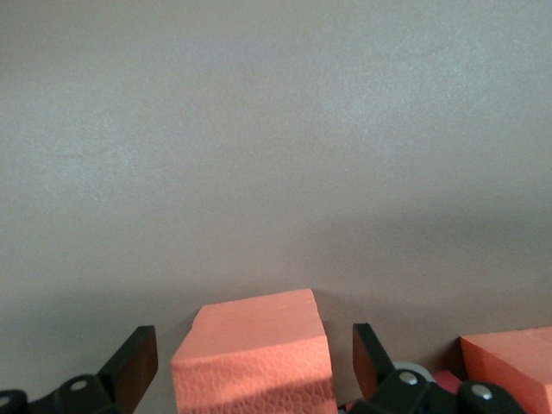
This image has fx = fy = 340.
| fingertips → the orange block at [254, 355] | 0.04 meters |
